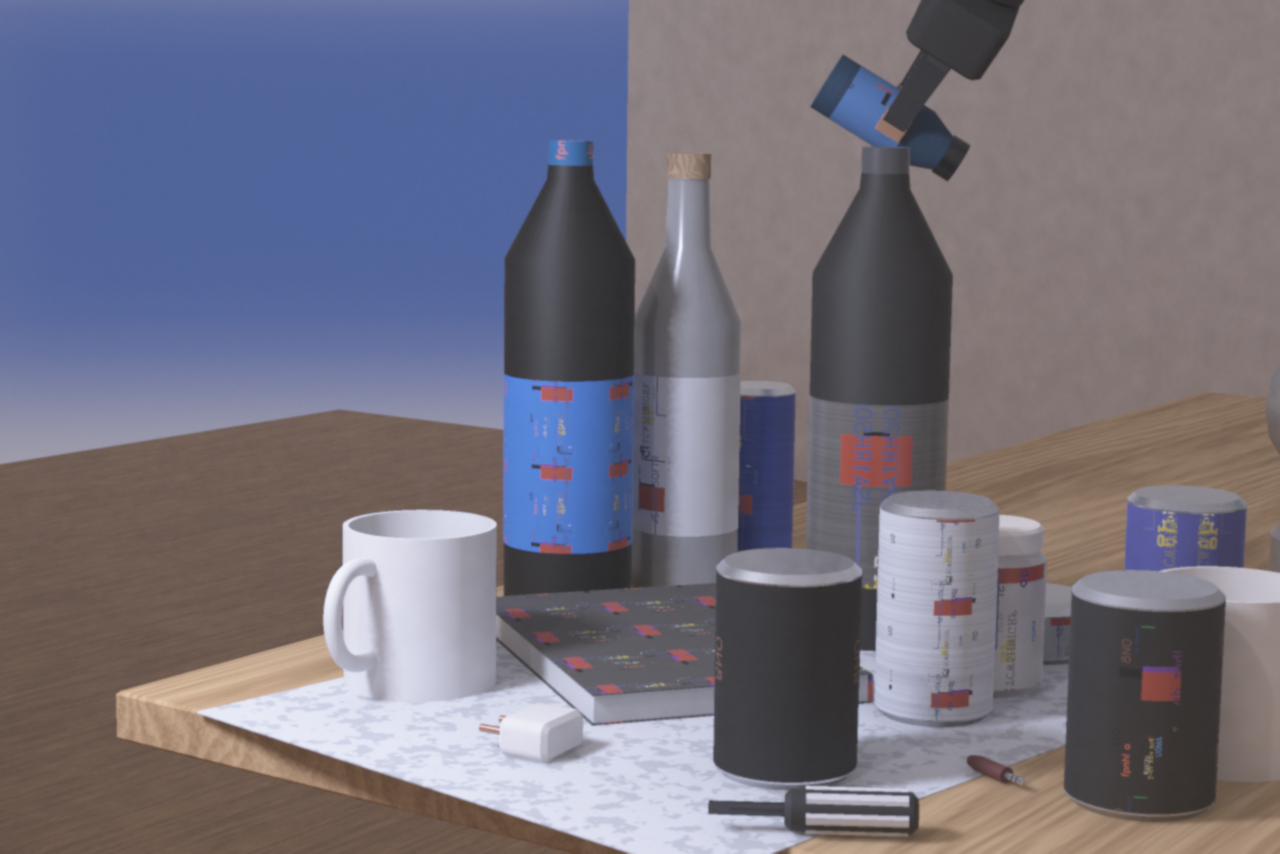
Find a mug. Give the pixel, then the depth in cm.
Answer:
[415, 606], 129.4 cm

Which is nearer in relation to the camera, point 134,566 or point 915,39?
point 915,39

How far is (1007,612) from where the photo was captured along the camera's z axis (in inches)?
51.68

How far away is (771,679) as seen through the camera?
3.732 ft

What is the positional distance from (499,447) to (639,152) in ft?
3.223

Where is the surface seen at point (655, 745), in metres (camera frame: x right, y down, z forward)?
(0.008, 0.170, 1.223)

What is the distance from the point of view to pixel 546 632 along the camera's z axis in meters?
1.395

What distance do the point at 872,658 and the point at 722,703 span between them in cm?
27.3

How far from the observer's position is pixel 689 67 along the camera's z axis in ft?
21.818

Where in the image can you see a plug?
[538,732]

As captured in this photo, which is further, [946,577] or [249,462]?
[249,462]

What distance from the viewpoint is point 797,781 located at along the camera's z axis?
114.4cm

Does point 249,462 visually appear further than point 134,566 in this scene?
Yes

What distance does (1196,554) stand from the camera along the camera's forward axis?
127.3 cm

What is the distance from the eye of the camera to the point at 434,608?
1296mm

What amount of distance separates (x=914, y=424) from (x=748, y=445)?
24.8cm

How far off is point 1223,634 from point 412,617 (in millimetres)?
450

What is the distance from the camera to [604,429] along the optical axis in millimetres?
1517

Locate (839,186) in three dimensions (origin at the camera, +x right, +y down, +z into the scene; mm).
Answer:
(539, -650, 6197)
